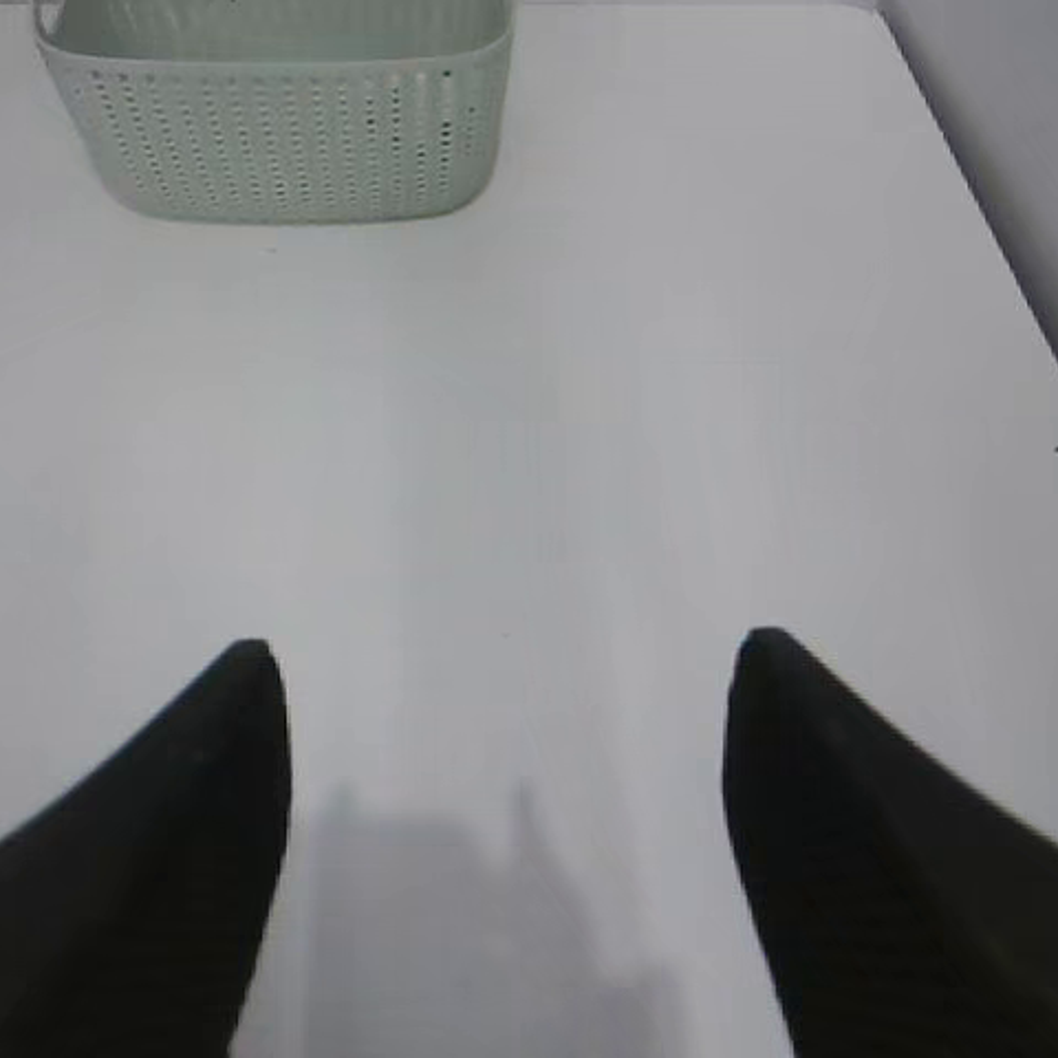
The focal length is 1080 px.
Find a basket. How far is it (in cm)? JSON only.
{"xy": [281, 100], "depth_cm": 45.3}
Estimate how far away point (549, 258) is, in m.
0.497
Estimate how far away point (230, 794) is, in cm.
9.8
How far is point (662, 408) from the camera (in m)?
0.444
